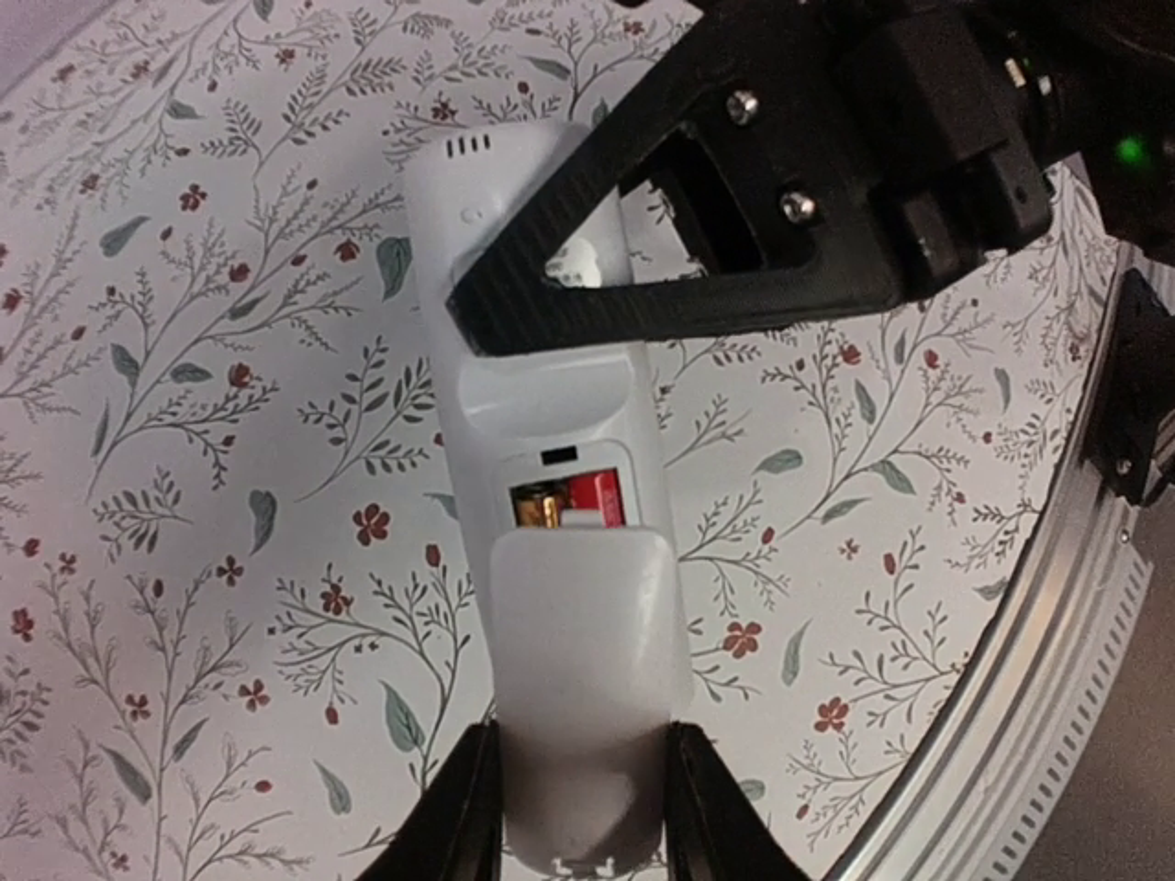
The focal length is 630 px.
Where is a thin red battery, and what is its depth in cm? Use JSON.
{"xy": [593, 490], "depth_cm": 12.1}
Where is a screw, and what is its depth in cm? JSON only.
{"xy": [744, 101], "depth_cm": 9.9}
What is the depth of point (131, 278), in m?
0.257
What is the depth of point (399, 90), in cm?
30.1
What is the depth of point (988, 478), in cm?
30.1
